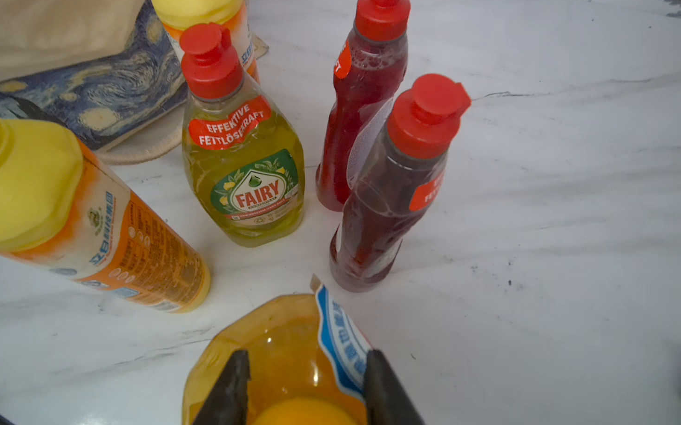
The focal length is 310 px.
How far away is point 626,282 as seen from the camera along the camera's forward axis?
32.6 centimetres

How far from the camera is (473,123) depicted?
392 mm

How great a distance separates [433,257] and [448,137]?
19.9cm

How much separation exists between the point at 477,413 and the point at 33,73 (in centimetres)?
39.3

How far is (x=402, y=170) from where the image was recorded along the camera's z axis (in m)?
0.152

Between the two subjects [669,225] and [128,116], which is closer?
[128,116]

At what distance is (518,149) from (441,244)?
0.490ft

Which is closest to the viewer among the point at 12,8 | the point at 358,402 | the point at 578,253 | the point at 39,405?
the point at 358,402

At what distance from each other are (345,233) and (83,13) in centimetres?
20.3

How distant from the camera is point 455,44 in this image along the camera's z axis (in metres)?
0.447

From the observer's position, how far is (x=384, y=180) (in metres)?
0.161

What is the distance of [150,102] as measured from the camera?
0.272 meters

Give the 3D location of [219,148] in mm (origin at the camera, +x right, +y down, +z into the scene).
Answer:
(-74, -36, 180)

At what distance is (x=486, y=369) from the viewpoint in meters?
0.287

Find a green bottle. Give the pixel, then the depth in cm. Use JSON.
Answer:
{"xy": [246, 169], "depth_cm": 20.7}

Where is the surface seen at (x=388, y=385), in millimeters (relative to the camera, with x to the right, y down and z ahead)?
(11, 40, 82)

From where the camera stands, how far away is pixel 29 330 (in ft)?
0.877

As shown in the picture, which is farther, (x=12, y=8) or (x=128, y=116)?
(x=128, y=116)
